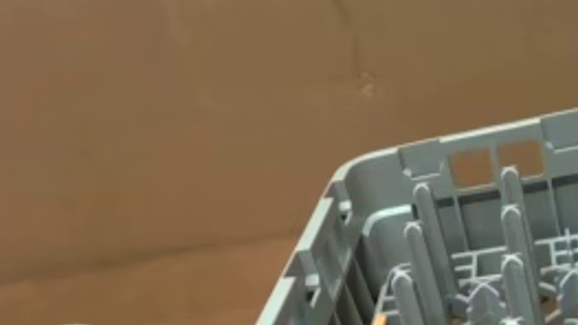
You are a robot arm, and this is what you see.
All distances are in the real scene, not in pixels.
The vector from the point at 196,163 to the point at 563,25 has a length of 33.6 centimeters.
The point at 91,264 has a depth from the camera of 74.7 centimeters.
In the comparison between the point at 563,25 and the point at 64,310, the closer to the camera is the point at 563,25.
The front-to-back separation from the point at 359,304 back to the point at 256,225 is 23.6 centimeters.
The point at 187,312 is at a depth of 58.8 centimeters.
